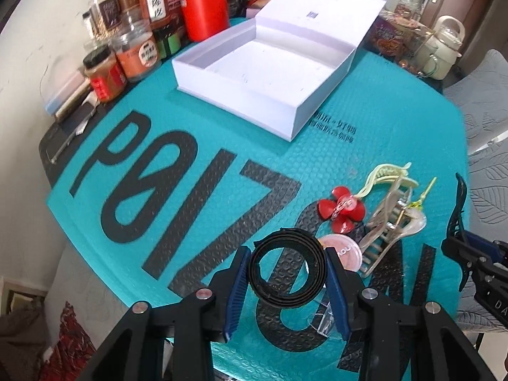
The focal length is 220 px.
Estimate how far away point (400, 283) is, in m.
0.210
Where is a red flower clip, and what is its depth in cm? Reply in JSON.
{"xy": [345, 212], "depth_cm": 21.6}
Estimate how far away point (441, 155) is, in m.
0.295
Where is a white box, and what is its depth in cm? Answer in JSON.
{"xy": [270, 68], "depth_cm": 33.7}
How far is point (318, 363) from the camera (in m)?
0.166
